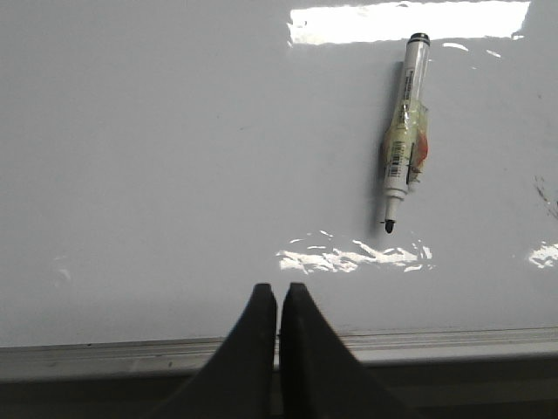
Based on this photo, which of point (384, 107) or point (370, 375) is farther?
point (384, 107)

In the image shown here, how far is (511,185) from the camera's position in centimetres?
29.0

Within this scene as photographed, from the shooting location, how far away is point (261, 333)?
0.280ft

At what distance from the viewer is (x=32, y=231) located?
0.871 feet

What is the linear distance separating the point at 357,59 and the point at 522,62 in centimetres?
11.9

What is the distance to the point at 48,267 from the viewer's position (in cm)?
26.2

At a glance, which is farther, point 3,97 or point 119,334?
point 3,97

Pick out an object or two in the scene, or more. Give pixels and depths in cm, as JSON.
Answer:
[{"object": "uncapped marker", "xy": [404, 134], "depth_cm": 26.9}]

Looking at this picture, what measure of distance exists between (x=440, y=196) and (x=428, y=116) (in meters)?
0.057

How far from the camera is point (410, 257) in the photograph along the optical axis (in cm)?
27.6

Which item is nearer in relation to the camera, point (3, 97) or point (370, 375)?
point (370, 375)

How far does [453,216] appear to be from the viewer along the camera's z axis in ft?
0.929

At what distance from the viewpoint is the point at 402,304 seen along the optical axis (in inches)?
10.61

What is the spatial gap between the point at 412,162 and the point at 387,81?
66 mm

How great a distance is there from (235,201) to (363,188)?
0.276 feet

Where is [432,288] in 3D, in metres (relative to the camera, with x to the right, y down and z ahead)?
(0.096, 0.061, 0.273)

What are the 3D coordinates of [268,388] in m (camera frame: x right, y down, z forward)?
(-0.002, 0.031, 0.068)

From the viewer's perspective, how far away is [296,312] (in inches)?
3.74
